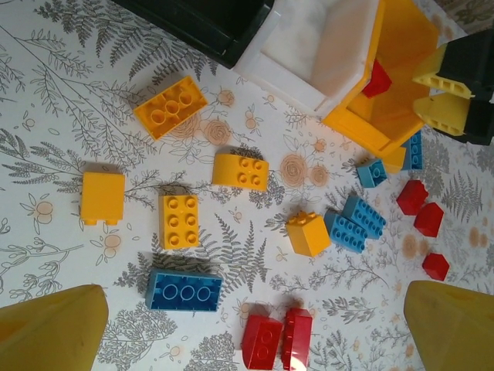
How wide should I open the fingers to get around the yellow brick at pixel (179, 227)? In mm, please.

33 mm

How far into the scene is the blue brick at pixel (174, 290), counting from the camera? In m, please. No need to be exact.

That's 0.27 m.

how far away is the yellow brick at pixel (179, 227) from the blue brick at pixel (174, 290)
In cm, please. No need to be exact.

~6 cm

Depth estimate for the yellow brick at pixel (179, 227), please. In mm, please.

The camera is 271 mm from the yellow brick at pixel (179, 227).

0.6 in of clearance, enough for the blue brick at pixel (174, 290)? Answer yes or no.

No

